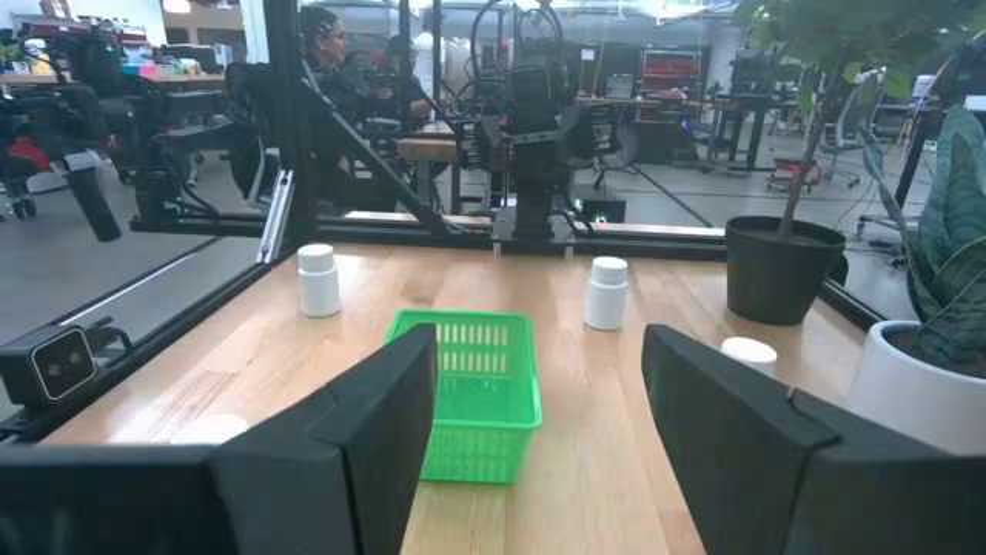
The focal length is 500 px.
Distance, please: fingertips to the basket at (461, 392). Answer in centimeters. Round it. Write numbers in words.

Thirty-two centimetres.

